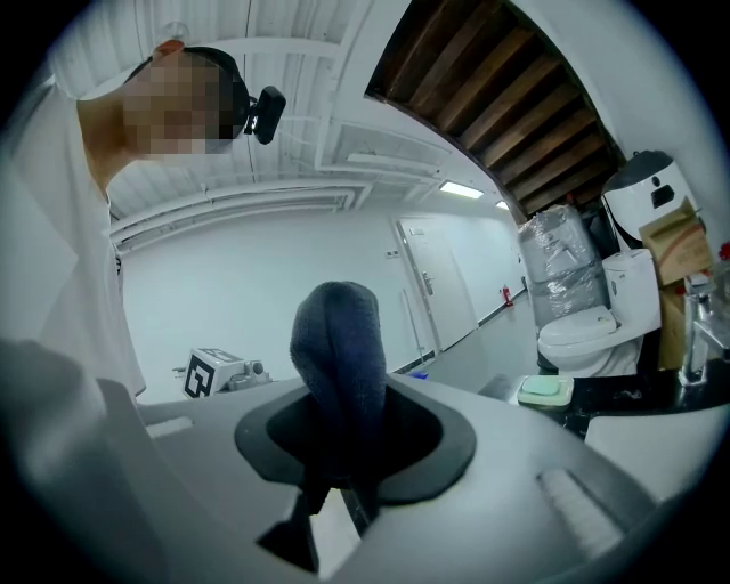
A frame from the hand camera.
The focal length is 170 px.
[request] Next: the spot at (289, 208) or the spot at (470, 266), which is closer to the camera?
[reply] The spot at (289, 208).
[request] whether the spot at (489, 219) is farther from the viewer than the spot at (394, 230)
[reply] Yep.
[request] The spot at (452, 155) or the spot at (484, 238), farther from camera?
[reply] The spot at (484, 238).
[request] Checking: how far is the spot at (219, 306) from my camera right now?
[reply] 1.42 m.
